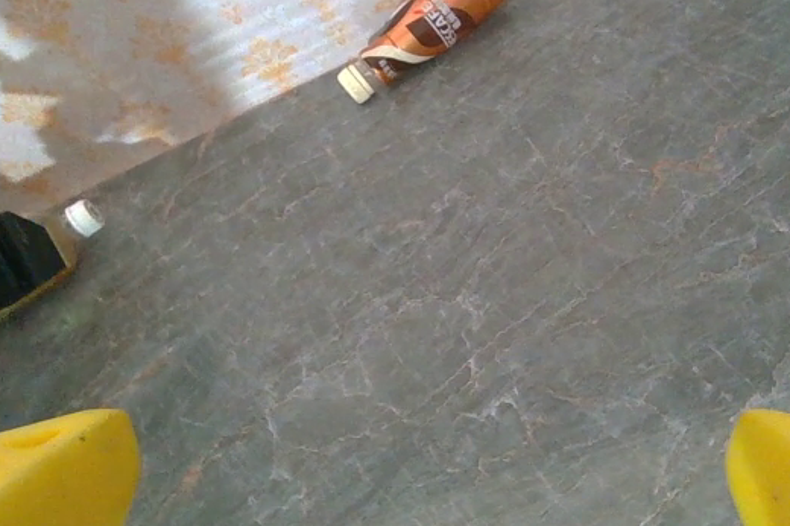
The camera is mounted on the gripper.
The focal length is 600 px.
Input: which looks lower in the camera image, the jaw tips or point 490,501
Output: In the camera image, point 490,501 appears lower than the jaw tips.
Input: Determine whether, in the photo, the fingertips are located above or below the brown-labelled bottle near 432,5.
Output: In the photo, the fingertips are below the brown-labelled bottle near 432,5.
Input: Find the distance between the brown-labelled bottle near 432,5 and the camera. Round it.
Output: It's roughly 19 inches from the lens.
